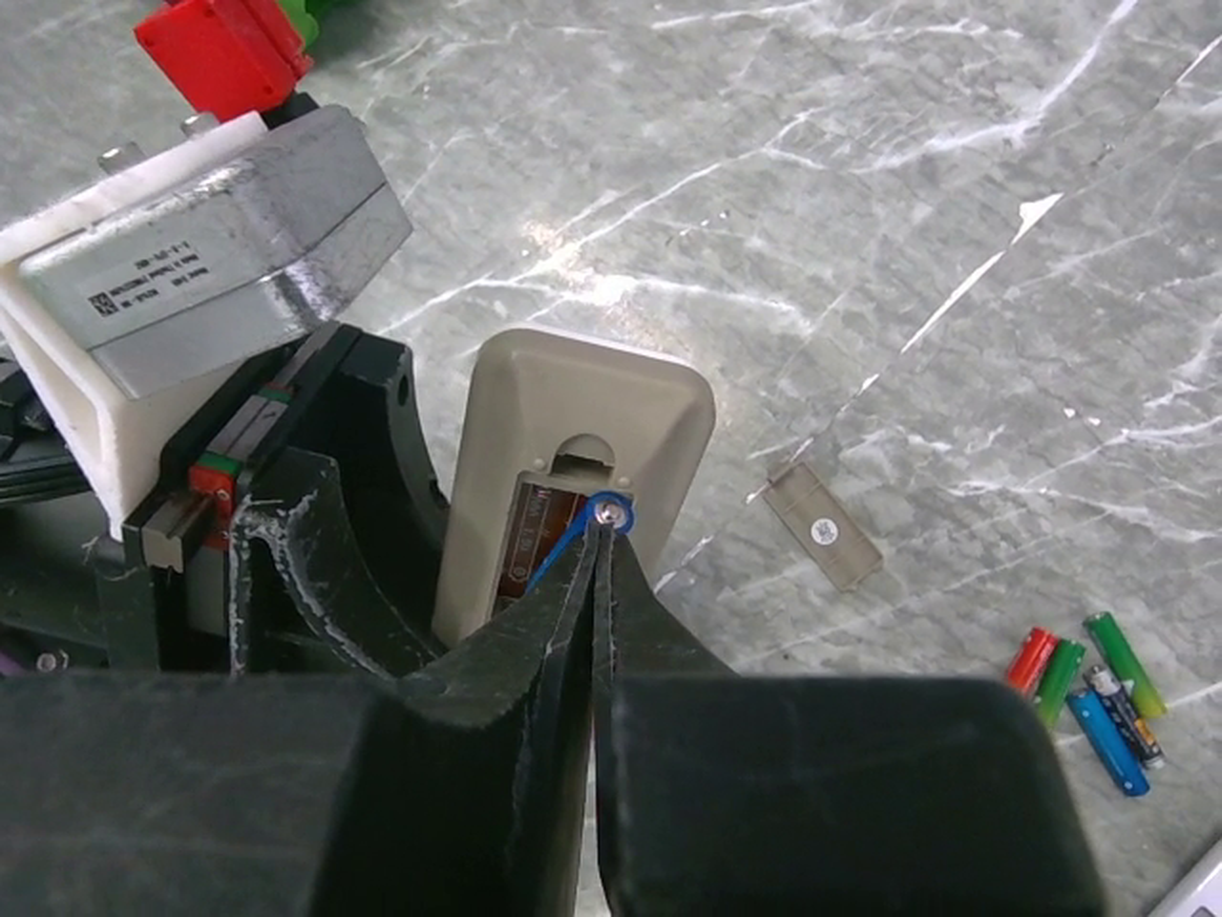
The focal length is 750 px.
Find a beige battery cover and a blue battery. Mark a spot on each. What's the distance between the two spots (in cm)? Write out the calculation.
Beige battery cover: pixel (575, 419), depth ≈ 14.6 cm
Blue battery: pixel (1083, 705), depth ≈ 30.1 cm
Gap in the image plane ≈ 22.3 cm
Depth gap = 30.1 − 14.6 = 15.5 cm
Straight-line distance = √(gap in the image plane² + depth gap²) = √(22.3² + 15.5²) = 27.2 cm
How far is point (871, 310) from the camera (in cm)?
33.5
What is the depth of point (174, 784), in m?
0.03
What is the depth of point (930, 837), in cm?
2.9
